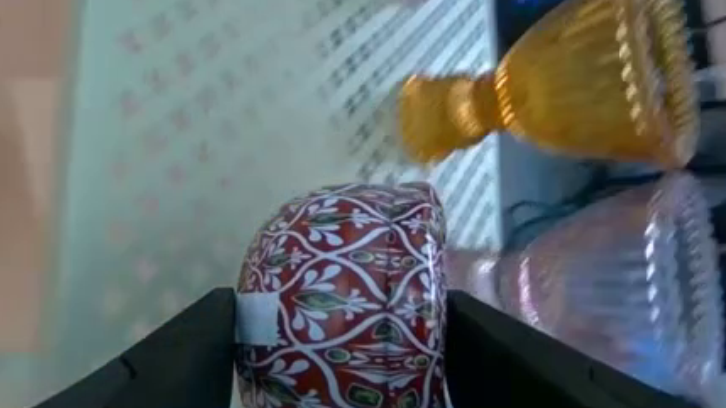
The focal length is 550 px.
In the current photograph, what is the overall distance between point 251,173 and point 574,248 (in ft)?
0.67

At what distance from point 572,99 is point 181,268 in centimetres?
20.5

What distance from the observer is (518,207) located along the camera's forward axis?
2.64 m

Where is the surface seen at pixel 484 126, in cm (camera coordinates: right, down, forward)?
(4.9, -3.2, 23.5)

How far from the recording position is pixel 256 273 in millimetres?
99

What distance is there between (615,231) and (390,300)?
4.61 inches

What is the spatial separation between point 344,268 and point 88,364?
204 mm

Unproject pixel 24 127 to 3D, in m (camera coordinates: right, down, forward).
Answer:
(-0.154, -0.035, 0.233)

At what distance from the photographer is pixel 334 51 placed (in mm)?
414

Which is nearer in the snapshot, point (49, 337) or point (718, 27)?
point (49, 337)

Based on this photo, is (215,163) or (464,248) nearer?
(464,248)

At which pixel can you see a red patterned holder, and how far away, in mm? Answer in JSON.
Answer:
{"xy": [346, 327], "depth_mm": 91}

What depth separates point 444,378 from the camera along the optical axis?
103 millimetres

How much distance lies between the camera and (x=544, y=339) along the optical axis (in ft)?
0.28

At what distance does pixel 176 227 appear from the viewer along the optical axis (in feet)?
0.95

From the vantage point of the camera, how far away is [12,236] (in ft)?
0.73

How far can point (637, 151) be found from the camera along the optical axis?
0.632ft
